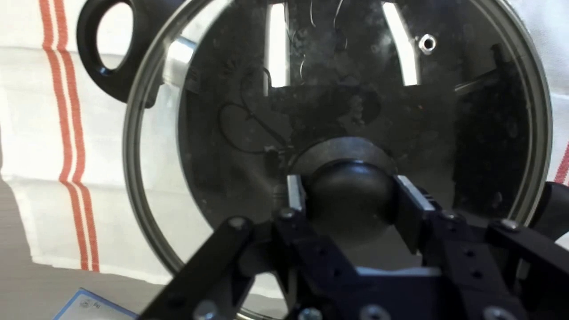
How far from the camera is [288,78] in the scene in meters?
0.19

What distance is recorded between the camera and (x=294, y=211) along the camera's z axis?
12.6 cm

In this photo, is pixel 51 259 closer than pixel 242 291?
No

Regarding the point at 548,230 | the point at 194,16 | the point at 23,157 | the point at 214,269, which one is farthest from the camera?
the point at 23,157

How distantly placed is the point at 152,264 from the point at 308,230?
14.23 inches

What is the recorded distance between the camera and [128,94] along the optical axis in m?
0.23

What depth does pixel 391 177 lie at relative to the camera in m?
0.16

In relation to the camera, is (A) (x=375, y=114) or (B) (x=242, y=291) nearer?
(B) (x=242, y=291)

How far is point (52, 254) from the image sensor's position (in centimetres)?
41.9

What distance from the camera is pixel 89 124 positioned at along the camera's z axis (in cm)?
35.5

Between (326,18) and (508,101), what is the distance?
116 millimetres

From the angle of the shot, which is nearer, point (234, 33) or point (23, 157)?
point (234, 33)

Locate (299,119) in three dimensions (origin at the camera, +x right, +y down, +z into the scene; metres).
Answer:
(0.009, -0.025, 0.198)

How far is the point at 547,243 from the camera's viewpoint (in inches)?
4.31

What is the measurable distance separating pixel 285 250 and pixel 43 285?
48.0cm

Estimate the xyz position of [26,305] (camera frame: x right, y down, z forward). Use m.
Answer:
(-0.359, 0.201, 0.454)

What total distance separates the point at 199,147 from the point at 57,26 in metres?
0.24

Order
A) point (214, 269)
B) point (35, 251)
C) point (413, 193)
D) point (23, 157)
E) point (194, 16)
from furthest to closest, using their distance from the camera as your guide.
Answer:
point (35, 251)
point (23, 157)
point (194, 16)
point (413, 193)
point (214, 269)

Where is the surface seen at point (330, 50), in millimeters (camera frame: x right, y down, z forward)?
(26, -63, 186)

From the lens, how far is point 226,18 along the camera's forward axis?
18.4 cm

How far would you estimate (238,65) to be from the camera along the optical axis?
0.19 metres

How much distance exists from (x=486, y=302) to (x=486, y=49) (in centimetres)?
15.7

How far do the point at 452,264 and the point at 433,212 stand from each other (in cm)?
4.0
